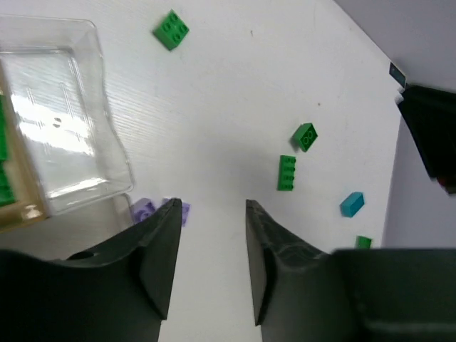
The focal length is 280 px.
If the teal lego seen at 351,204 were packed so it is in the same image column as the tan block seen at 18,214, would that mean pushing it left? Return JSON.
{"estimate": "yes"}
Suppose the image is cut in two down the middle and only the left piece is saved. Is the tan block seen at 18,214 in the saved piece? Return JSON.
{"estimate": "yes"}
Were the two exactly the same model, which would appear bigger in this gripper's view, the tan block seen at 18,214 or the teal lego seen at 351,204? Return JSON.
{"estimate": "the tan block"}
